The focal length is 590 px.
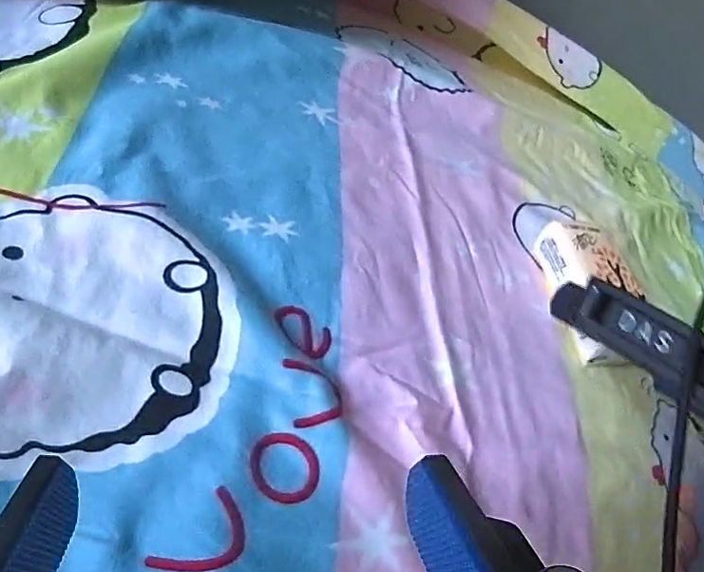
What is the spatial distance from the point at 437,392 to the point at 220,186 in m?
0.123

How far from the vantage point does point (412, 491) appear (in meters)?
0.121

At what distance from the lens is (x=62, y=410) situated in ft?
0.505

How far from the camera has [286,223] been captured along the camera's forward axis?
0.246 meters

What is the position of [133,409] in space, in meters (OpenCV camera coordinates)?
(-0.066, 0.038, 0.166)

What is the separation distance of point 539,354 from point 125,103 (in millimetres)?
229

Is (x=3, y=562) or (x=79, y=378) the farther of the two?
(x=79, y=378)

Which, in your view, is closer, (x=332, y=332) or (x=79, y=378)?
(x=79, y=378)

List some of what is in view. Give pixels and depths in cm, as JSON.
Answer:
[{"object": "sheet", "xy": [154, 117], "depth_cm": 25.0}]

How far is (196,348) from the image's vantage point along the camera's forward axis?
18.7cm

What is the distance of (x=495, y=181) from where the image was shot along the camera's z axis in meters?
0.353

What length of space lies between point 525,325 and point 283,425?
148mm

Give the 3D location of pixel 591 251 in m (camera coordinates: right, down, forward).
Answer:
(0.133, -0.020, 0.305)

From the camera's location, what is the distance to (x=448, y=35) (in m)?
0.527

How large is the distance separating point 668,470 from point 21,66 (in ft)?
1.273

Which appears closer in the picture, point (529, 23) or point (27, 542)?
point (27, 542)

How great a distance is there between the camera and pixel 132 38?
10.72 inches

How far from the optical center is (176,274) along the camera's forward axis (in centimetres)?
19.8
